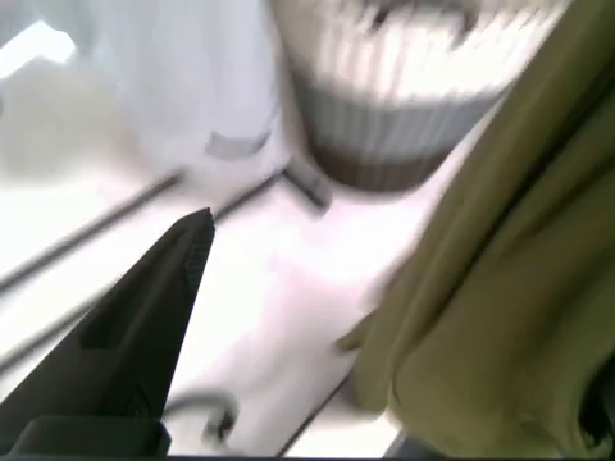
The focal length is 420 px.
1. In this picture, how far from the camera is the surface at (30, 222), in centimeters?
From where the picture was taken, the surface at (30, 222) is about 89.3 centimeters away.
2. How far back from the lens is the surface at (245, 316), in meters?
From the viewpoint of this photo, the surface at (245, 316) is 0.807 meters away.
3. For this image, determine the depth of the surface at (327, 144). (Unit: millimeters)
Along the camera's viewing axis, the surface at (327, 144) is 853 millimeters out.
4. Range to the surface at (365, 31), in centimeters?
The surface at (365, 31) lies at roughly 59.0 centimeters from the camera.
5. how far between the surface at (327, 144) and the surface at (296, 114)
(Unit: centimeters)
Measured in 3D, the distance from the surface at (327, 144) to the surface at (296, 114) is 22.2 centimeters.
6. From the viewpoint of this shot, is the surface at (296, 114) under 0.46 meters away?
no
